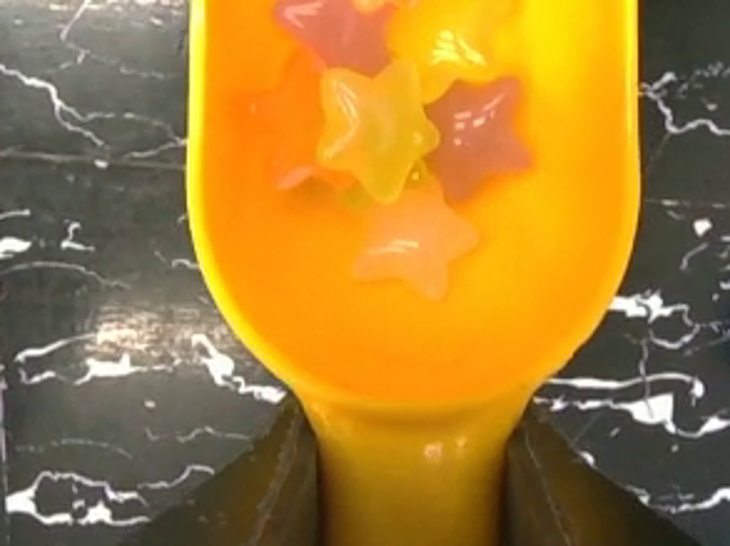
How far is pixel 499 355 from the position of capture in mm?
113

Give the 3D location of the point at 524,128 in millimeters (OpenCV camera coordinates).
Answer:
(19, -17, 117)

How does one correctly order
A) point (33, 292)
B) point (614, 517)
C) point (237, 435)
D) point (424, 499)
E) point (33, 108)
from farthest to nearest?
point (237, 435), point (33, 292), point (33, 108), point (424, 499), point (614, 517)

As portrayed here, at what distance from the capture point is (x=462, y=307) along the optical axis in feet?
0.380

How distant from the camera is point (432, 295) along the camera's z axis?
0.381 feet

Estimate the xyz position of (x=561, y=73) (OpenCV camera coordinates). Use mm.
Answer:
(24, -24, 117)

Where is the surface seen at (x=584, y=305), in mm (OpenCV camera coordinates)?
(26, 4, 113)

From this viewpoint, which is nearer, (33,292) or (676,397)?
(33,292)

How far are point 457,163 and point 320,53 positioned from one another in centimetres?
2.1

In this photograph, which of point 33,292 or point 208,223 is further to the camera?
point 33,292

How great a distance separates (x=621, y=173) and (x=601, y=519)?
0.143 feet

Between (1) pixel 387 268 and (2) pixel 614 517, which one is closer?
(2) pixel 614 517

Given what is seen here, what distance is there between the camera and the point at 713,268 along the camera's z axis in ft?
1.221

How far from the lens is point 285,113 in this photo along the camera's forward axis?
0.390 feet

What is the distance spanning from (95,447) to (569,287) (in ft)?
0.975

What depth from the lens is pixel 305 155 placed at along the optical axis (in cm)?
11.8

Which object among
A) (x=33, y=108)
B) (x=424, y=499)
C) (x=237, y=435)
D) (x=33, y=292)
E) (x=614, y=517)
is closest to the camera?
(x=614, y=517)

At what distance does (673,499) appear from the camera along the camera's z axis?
0.414 metres

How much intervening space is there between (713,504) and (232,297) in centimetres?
35.7

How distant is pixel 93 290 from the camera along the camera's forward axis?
1.151ft

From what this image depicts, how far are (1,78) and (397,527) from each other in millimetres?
255

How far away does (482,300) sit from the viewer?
0.116 metres

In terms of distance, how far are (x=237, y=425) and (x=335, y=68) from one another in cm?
27.8
